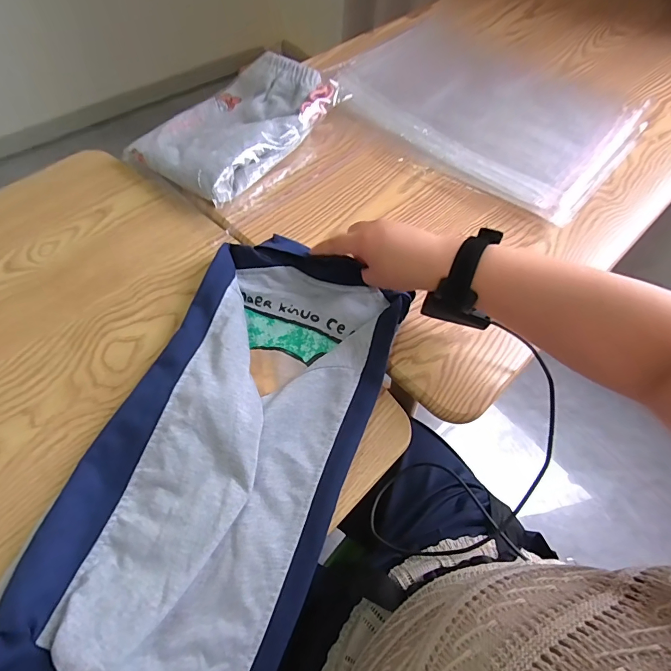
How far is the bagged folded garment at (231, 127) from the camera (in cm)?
54.1
